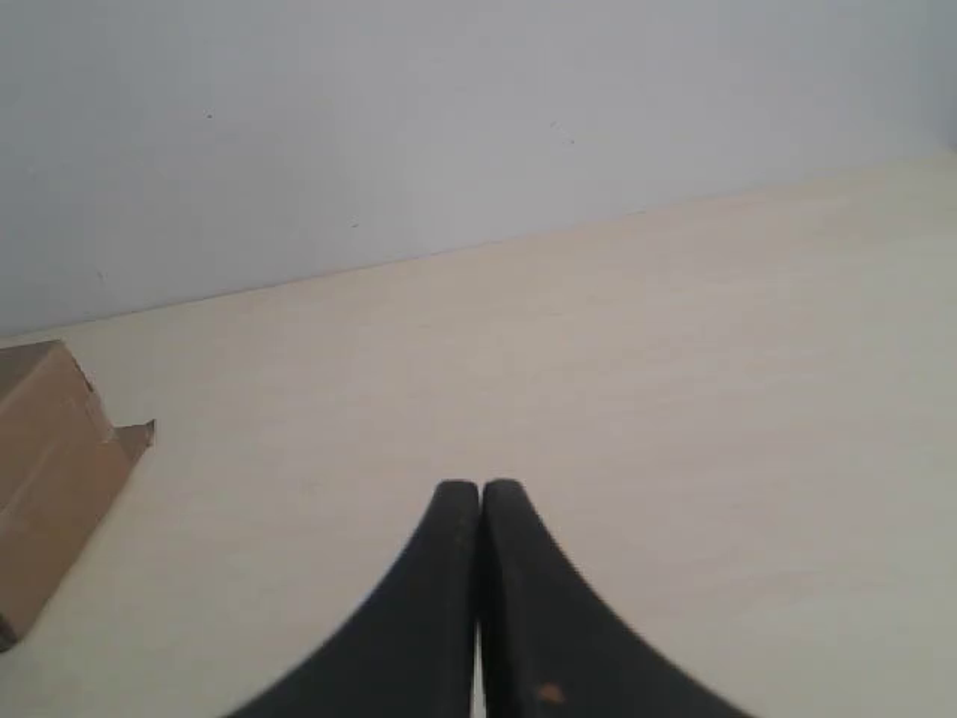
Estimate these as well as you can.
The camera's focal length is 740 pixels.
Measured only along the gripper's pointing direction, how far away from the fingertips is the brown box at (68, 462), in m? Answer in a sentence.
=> In the gripper's forward direction, the gap from the tips to the brown box at (68, 462) measures 0.269 m.
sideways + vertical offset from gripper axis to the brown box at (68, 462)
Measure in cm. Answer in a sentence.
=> Aligning the claw with the brown box at (68, 462) in the gripper's own frame takes 22.7 cm left and 14.5 cm down.
